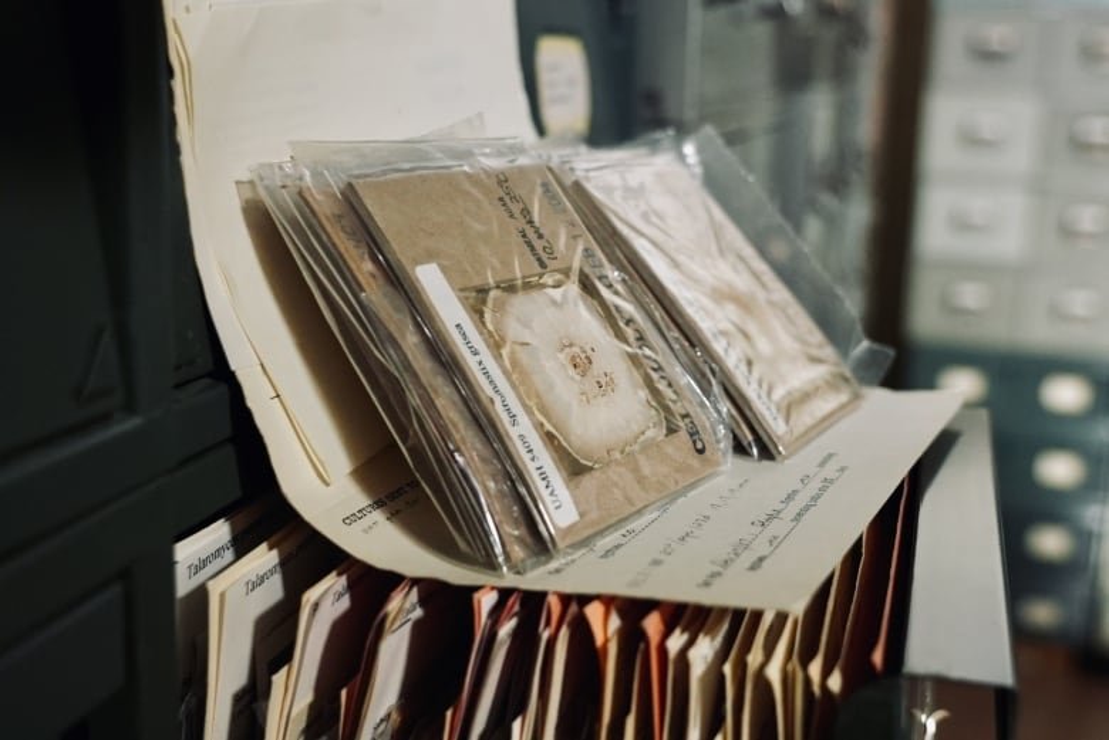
Q: Which is the far one, pixel column 121, row 281 or the card catalog drawer front at pixel column 983, row 134?
A: The card catalog drawer front at pixel column 983, row 134.
Q: Distance of pixel column 900, row 107 from the lens?
A: 2208 millimeters.
Q: Distance of pixel column 16, row 101 from the lens?
A: 678 millimeters.
Q: Pixel column 526, row 513 — depth?
A: 828 millimeters.
